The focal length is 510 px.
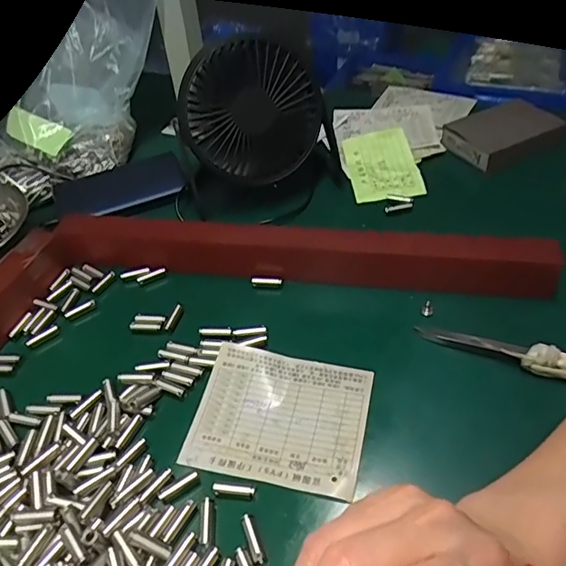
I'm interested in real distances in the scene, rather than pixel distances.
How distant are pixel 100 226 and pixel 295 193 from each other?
0.598 feet

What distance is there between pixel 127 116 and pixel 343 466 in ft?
1.485

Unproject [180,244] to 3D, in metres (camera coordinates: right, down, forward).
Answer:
(-0.084, -0.031, 0.414)

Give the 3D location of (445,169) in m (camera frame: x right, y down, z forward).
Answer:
(0.166, -0.116, 0.520)

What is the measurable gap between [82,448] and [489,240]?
0.303 m

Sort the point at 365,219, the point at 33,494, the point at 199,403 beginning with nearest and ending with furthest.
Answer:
the point at 33,494, the point at 199,403, the point at 365,219

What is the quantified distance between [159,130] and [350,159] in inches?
8.43

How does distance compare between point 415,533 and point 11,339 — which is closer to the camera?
point 415,533

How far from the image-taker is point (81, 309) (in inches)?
16.06

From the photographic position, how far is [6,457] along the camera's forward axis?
32.1 centimetres

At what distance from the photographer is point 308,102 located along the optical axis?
1.519 feet

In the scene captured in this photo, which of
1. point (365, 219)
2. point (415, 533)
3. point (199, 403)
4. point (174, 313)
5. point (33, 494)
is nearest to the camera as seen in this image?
point (415, 533)

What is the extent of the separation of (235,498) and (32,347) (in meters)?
0.205

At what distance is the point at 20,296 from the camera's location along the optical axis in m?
0.403

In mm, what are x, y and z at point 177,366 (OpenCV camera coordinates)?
(-74, 59, 359)

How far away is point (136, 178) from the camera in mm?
595

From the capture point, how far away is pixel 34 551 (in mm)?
268

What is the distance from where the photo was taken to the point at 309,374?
347mm

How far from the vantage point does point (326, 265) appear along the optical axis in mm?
402

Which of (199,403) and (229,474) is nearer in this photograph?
(229,474)

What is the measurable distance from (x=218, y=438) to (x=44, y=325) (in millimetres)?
179

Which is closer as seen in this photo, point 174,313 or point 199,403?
point 199,403

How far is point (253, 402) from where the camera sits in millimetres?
337
